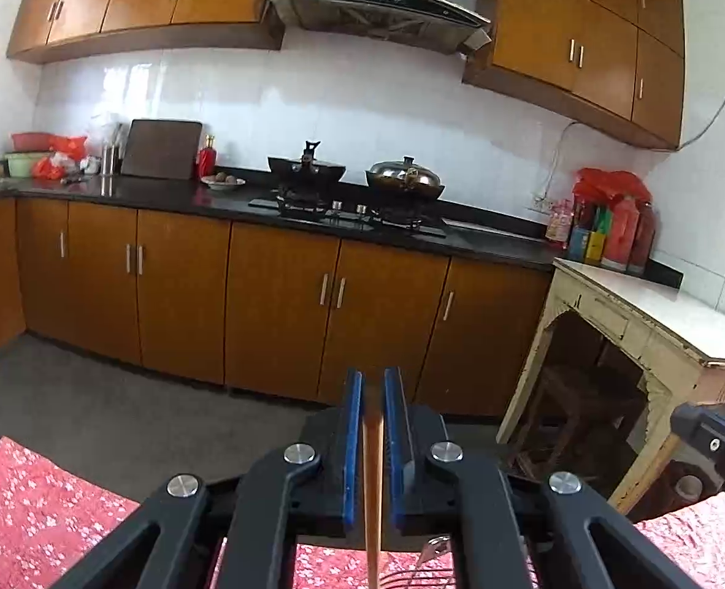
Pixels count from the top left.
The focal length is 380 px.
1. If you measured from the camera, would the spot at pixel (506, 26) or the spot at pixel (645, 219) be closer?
the spot at pixel (506, 26)
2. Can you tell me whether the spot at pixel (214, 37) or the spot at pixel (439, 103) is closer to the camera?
the spot at pixel (214, 37)
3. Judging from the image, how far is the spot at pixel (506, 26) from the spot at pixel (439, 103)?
approx. 0.50 m
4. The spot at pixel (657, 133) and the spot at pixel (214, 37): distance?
approx. 2.03 m
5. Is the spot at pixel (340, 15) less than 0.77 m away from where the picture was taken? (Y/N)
N
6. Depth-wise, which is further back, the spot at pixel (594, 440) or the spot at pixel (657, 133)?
the spot at pixel (657, 133)
